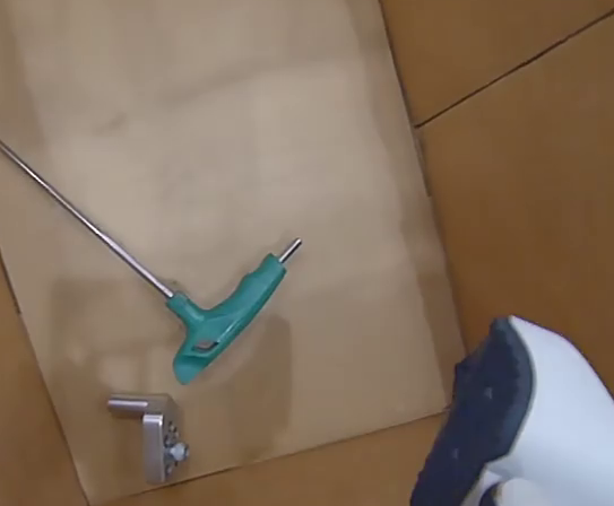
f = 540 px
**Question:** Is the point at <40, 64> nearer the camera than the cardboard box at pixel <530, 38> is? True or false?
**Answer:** False.

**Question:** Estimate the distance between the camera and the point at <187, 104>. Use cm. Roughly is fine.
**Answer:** 27 cm.

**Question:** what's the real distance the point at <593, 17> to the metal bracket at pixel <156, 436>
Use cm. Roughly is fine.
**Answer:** 23 cm.

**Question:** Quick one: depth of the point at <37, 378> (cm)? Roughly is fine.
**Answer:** 25 cm.

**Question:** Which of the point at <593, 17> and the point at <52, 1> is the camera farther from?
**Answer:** The point at <52, 1>.

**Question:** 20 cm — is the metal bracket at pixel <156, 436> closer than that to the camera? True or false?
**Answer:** False.

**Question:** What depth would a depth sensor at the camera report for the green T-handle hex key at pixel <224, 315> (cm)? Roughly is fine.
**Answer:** 26 cm.

